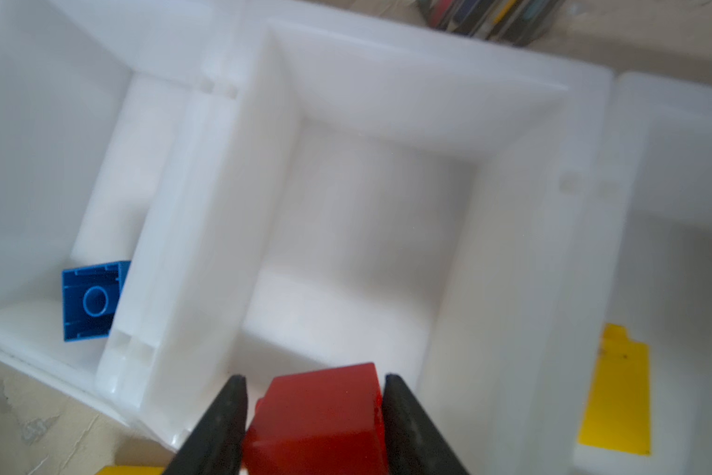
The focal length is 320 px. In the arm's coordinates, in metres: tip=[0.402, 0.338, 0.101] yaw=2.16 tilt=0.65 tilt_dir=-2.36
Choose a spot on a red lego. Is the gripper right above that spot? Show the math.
Red lego: at (318, 426)
Spot straight below the gripper: (311, 398)
Offset right in the image ≈ 0.004 m
Offset up in the image ≈ -0.004 m
Image right, in the arm's axes = (cos(yaw), sin(yaw)) = (cos(2.16), sin(2.16)) = (-0.556, 0.831)
Image up, in the arm's axes = (-sin(yaw), cos(yaw)) = (-0.831, -0.556)
Move = offset right × image right + offset up × image up = 0.004 × (-0.556, 0.831) + (-0.004) × (-0.831, -0.556) = (0.001, 0.006) m
New position = tip + move = (0.402, 0.338) + (0.001, 0.006) = (0.403, 0.344) m
Distance to move = √(0.001² + 0.006²) = 0.006 m
Lined up (within 0.02 m)? 0.006 < 0.02, so yes
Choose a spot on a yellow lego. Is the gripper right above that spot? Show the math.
Yellow lego: at (615, 397)
Spot straight below the gripper: (311, 398)
Offset right in the image ≈ 0.112 m
Offset up in the image ≈ -0.011 m
Image right, in the arm's axes = (cos(yaw), sin(yaw)) = (cos(2.16), sin(2.16)) = (-0.556, 0.831)
Image up, in the arm's axes = (-sin(yaw), cos(yaw)) = (-0.831, -0.556)
Move = offset right × image right + offset up × image up = 0.112 × (-0.556, 0.831) + (-0.011) × (-0.831, -0.556) = (-0.053, 0.099) m
New position = tip + move = (0.402, 0.338) + (-0.053, 0.099) = (0.349, 0.437) m
Distance to move = √((-0.053)² + 0.099²) = 0.112 m
Lined up (within 0.02 m)? 0.112 ≥ 0.02, so no
